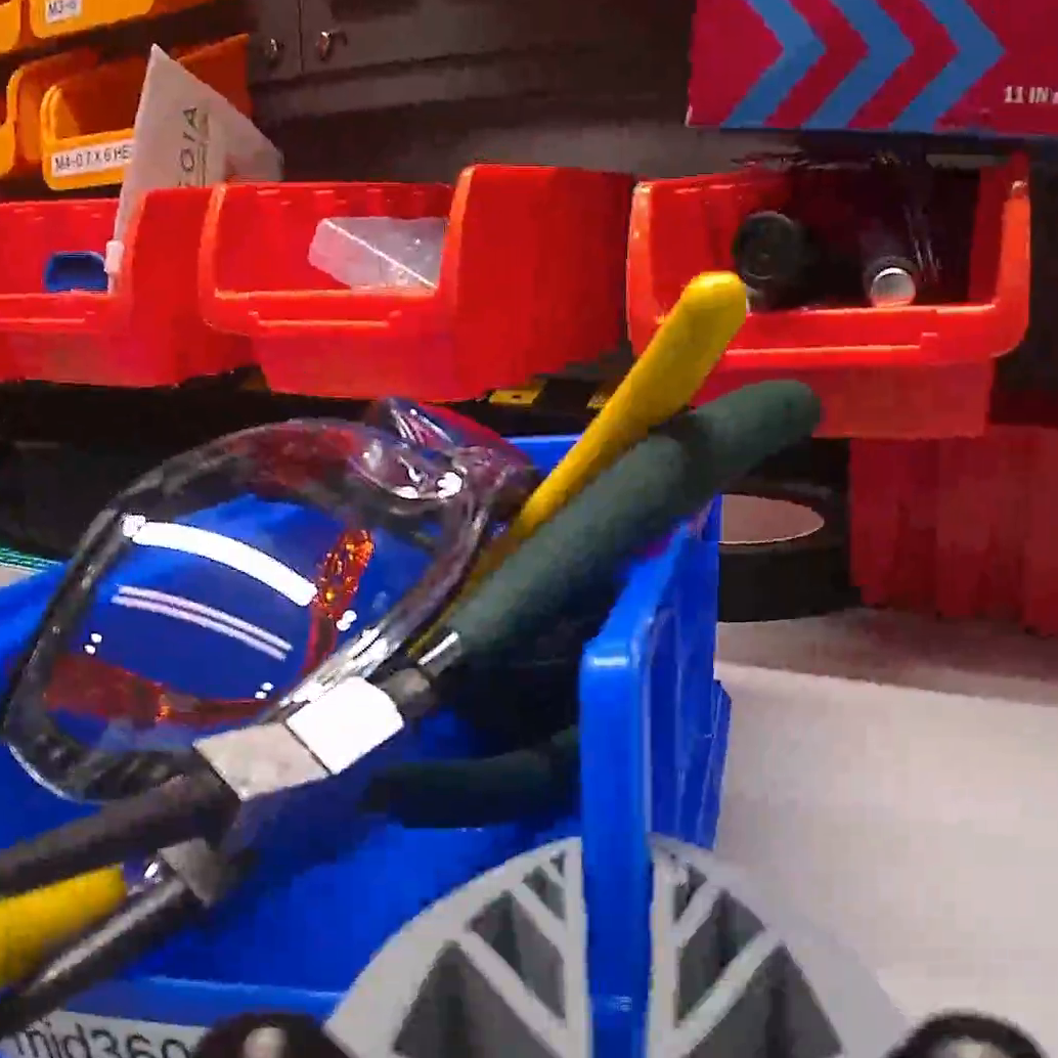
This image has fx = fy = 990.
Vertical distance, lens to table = 0.126 meters.
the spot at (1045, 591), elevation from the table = 0.017 meters.
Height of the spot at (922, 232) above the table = 0.132 meters.
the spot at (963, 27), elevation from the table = 0.178 meters.
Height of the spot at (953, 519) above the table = 0.038 meters.
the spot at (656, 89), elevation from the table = 0.197 meters.
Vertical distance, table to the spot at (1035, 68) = 0.169 meters.
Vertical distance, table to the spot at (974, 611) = 0.000 meters.
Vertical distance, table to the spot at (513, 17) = 0.234 meters.
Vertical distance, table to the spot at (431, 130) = 0.186 meters.
